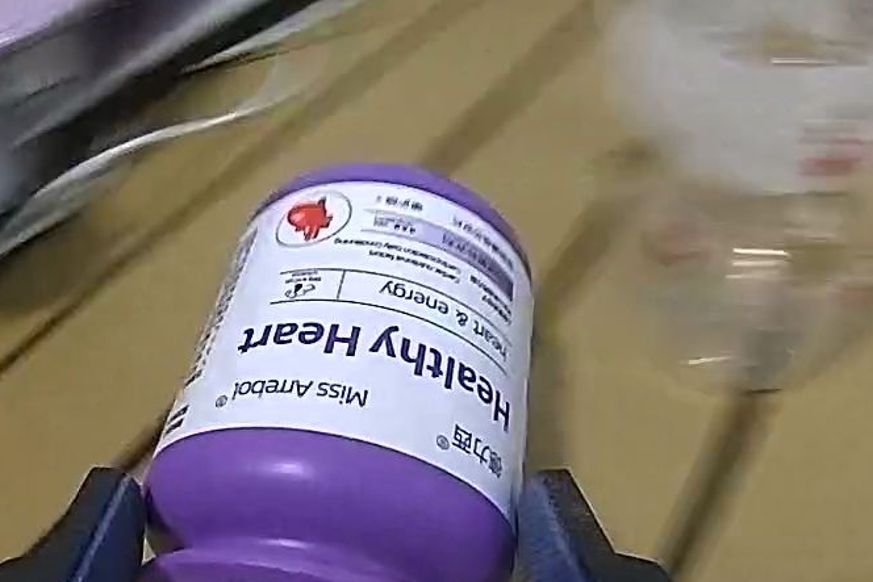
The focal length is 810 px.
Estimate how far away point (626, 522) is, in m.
0.142
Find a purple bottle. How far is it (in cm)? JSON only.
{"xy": [343, 419], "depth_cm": 10.2}
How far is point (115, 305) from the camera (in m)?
0.213
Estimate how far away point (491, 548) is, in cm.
10.1
